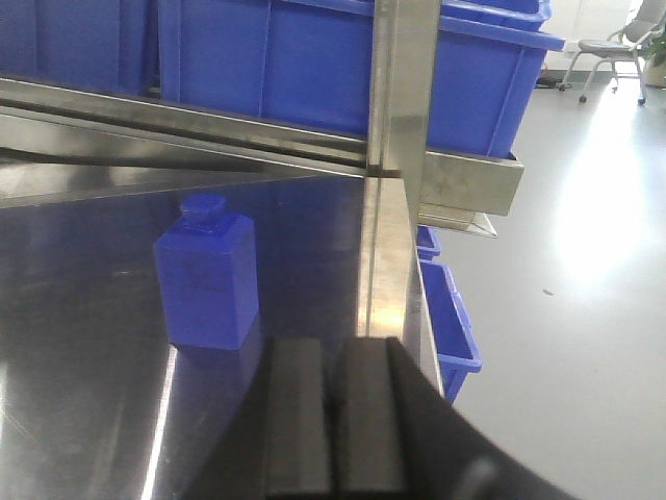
Estimate depth: pixel 445,227. [cm] Leave out the unit.
67.3
From the camera's viewpoint, is pixel 435,274 closer in than pixel 213,176? (yes/no)
no
How far from the camera would you say pixel 529,341 is, in cm? Leave out the unit.
149.2
I'd like to know the distance between pixel 445,227 and pixel 329,150. [cm] Leave out the unit.
18.6
Depth of pixel 329,150 from the viewer, in cm? Leave out the unit.
62.0
Between pixel 430,86 and pixel 170,349, which is at greater depth?
pixel 430,86
